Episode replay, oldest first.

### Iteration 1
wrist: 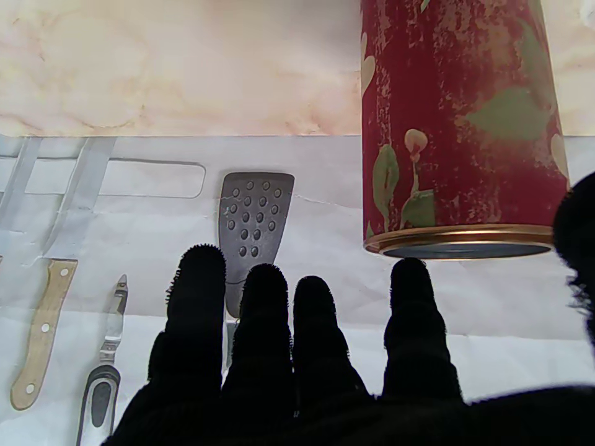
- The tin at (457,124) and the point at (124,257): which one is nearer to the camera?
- The tin at (457,124) is closest.
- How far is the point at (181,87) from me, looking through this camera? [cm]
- Maybe 33.0 centimeters.
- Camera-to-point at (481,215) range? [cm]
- That's 13.7 centimeters.

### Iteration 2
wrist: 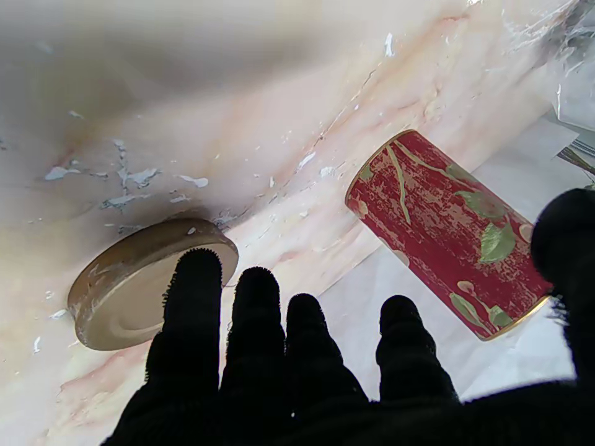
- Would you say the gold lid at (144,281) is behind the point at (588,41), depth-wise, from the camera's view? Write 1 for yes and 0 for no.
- 0
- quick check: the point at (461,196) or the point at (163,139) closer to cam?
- The point at (163,139) sits closer.
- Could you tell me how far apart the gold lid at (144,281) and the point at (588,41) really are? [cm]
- Best guess: 50.0 centimeters.

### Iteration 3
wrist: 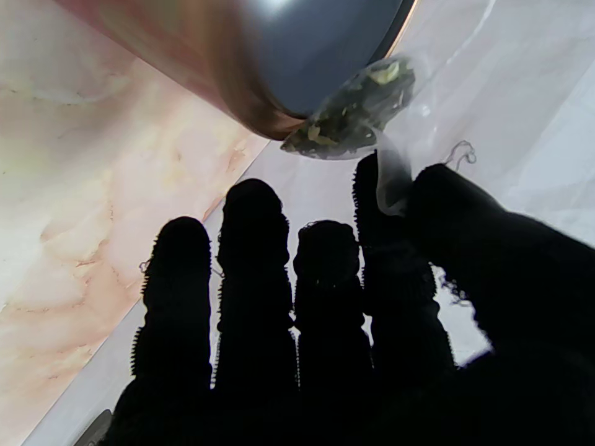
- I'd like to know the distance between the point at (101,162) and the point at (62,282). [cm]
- That's roughly 11.1 centimeters.
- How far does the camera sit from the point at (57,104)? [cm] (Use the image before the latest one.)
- I'd estimate 10.5 centimeters.

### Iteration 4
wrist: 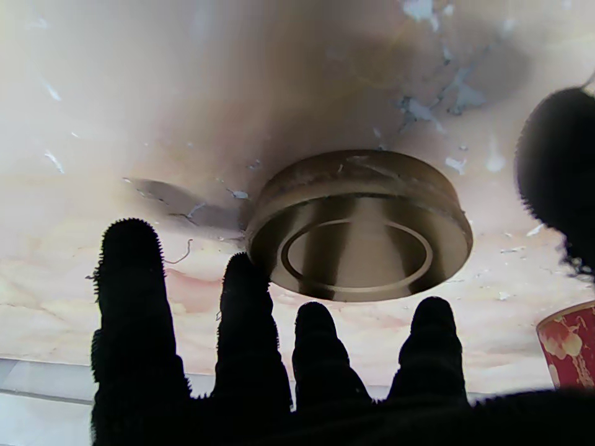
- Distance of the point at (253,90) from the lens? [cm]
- Depth: 9.6 centimeters.
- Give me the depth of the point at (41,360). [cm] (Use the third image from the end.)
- Looks like 18.9 centimeters.
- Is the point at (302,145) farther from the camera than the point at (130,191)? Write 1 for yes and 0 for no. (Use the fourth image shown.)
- 0
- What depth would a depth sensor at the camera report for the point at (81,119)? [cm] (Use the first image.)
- About 40.7 centimeters from the camera.
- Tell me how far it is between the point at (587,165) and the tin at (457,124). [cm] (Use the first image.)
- The distance is about 40.2 centimeters.
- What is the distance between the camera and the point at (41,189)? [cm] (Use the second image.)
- Somewhere near 12.1 centimeters.
